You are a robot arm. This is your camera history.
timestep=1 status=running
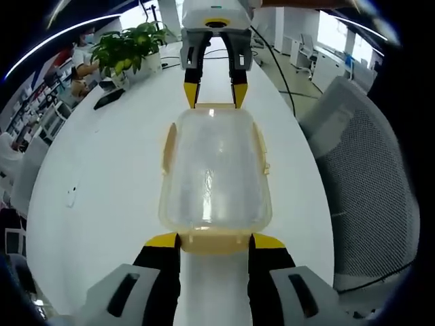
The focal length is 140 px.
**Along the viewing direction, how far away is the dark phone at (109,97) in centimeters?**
46.8 centimetres

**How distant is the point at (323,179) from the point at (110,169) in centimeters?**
48.7 centimetres

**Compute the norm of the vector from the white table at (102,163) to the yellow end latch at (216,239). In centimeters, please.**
33.7 centimetres

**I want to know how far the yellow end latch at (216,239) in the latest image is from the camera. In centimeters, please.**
10.6 centimetres

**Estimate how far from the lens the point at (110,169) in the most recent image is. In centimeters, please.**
26.4 centimetres

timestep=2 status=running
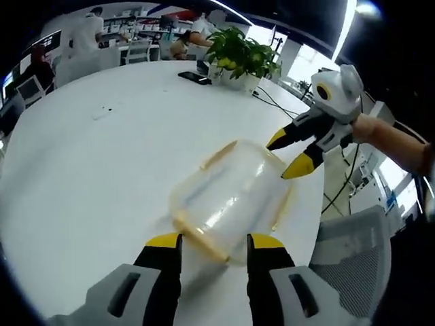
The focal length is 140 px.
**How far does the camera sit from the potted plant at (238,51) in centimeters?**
47.5 centimetres

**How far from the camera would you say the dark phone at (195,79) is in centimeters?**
56.9 centimetres

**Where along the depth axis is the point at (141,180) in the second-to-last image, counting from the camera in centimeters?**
24.5 centimetres

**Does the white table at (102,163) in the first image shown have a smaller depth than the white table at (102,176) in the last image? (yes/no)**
no

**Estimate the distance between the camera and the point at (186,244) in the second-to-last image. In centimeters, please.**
10.7 centimetres

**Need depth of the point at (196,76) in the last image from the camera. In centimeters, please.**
59.5 centimetres

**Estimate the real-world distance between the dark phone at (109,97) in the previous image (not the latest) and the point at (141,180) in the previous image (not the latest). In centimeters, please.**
54.5 centimetres

